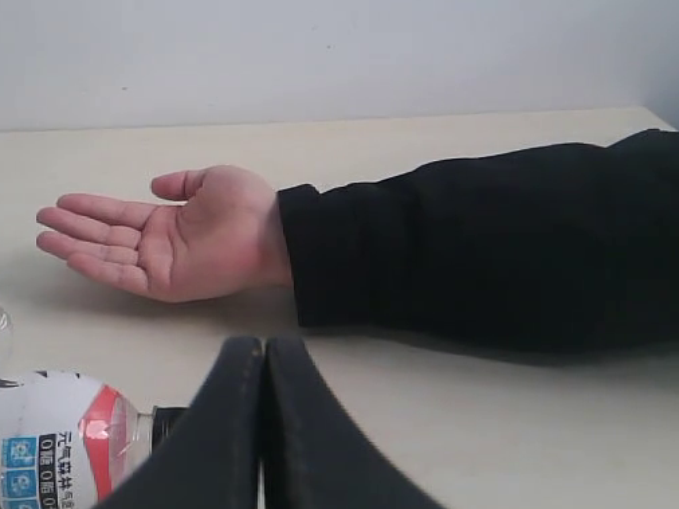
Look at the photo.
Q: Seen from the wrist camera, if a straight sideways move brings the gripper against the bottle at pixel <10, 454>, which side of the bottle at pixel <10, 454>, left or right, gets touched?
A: Right.
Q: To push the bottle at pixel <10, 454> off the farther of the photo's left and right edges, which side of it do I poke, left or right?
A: Left.
